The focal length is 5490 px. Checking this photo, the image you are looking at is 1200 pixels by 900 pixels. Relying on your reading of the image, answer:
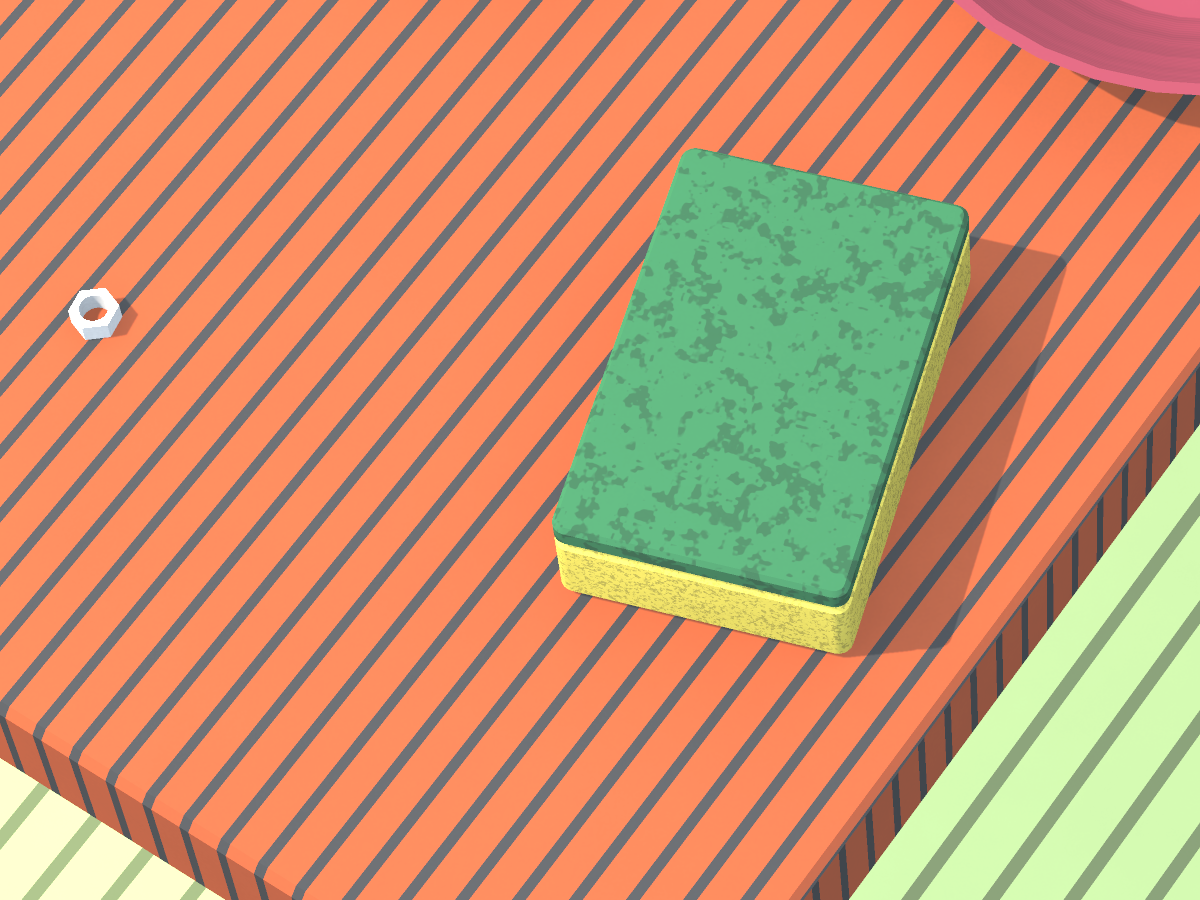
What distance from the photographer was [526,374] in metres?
1.18

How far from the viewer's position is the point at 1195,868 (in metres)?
2.00

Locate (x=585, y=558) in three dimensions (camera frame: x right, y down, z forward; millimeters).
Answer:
(-3, 22, 1132)

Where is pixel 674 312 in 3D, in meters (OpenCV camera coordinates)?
(0.016, -0.029, 1.149)

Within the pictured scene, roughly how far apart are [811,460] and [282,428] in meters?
0.12

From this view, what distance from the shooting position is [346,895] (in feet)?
3.67

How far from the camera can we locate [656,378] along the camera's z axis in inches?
44.94

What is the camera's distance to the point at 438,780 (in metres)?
1.13

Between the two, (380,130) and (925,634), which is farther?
(380,130)

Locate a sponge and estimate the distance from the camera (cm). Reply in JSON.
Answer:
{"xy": [764, 400], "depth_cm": 113.7}

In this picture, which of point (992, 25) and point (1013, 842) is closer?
point (992, 25)

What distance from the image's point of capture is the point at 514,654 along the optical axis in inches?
44.97

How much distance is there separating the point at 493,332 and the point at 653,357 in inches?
2.02

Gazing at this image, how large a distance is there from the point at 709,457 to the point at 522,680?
0.06 m

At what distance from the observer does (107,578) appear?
1158mm

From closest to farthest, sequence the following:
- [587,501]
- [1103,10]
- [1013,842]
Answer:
1. [587,501]
2. [1103,10]
3. [1013,842]

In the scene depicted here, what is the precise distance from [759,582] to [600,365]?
81 millimetres

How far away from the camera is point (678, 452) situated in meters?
1.13
